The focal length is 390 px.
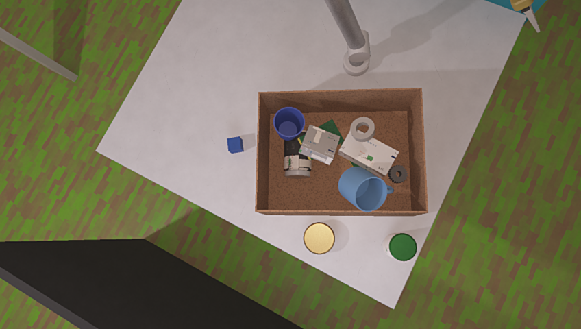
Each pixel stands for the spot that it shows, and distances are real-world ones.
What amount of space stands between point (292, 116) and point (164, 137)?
422 millimetres

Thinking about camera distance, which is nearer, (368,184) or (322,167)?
(368,184)

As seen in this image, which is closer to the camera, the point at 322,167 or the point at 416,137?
the point at 416,137

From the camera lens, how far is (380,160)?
971 mm

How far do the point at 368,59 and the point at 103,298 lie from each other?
3.132 ft

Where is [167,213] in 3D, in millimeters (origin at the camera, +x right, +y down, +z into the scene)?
(-569, 227, 1785)

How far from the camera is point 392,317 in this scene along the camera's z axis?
1.60 m

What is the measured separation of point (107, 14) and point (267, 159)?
4.915ft

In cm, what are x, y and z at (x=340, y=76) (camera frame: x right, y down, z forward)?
(14.6, -25.9, 113.4)

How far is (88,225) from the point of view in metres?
1.81

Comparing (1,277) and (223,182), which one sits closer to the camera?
(1,277)

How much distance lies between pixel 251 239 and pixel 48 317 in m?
0.99

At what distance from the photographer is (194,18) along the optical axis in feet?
4.00

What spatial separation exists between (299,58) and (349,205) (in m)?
0.46

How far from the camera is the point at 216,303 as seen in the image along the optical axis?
1.38 meters

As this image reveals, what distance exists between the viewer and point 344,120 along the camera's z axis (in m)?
1.11

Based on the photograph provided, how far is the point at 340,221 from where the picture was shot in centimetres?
106.0

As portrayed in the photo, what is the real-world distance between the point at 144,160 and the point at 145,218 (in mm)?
730

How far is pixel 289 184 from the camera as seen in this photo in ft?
3.58

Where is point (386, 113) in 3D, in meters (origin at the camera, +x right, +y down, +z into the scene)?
(0.274, -0.145, 1.097)

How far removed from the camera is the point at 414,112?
99.1 centimetres
